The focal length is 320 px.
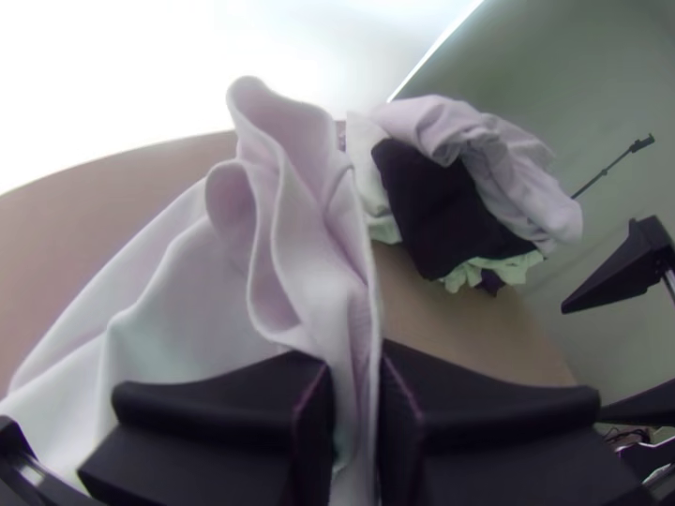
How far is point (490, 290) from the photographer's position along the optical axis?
1.436ft

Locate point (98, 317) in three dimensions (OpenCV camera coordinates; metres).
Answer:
(-0.154, 0.040, 0.163)

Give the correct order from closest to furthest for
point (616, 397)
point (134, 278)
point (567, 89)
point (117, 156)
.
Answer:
point (134, 278)
point (117, 156)
point (567, 89)
point (616, 397)

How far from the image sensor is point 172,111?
1.272 ft

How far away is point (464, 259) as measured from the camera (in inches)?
12.48

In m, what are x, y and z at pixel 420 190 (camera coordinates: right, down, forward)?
(0.081, -0.062, 0.307)

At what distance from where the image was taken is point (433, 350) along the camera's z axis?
313 millimetres

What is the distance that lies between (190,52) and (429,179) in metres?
0.347

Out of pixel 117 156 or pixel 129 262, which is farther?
pixel 117 156

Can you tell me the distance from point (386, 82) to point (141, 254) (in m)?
0.734

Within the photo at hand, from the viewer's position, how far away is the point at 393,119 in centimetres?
33.1

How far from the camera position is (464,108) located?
0.286 m

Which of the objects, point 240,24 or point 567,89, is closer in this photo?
point 240,24

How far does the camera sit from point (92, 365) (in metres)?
0.145

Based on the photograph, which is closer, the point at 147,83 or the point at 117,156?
the point at 117,156

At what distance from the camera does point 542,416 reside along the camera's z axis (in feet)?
0.115

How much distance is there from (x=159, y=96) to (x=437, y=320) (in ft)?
1.498

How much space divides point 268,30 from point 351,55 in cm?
22.5

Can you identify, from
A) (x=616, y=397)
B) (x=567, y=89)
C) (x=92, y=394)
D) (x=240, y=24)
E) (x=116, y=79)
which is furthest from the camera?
(x=616, y=397)

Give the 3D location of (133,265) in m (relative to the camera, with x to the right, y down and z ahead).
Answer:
(-0.141, 0.008, 0.192)

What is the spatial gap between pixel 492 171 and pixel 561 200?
114 millimetres

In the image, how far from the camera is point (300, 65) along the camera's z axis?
1.639 ft

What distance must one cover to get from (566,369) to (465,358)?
0.338 meters
